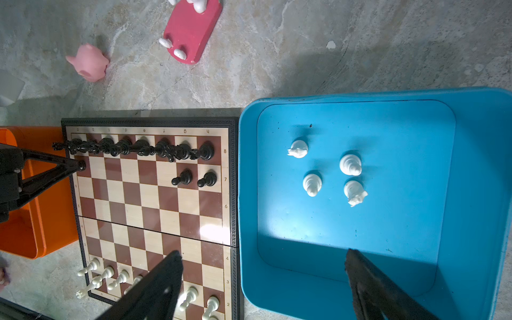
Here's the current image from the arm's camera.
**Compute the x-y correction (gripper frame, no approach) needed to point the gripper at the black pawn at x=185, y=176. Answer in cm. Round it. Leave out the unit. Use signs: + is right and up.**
(-9, -3)

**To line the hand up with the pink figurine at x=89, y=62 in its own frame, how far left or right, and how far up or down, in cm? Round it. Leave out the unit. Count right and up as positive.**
(-22, 9)

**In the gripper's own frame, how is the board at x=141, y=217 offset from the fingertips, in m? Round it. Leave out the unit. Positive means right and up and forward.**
(-0.17, -0.10, 0.13)

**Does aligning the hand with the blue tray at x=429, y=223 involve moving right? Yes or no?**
yes

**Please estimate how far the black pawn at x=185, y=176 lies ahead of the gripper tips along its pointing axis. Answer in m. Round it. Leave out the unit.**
0.12

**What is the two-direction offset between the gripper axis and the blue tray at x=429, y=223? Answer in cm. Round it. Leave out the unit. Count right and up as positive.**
(16, -4)

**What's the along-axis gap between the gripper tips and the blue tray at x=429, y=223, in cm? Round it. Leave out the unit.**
6

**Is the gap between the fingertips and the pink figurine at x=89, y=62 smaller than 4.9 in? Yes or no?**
no

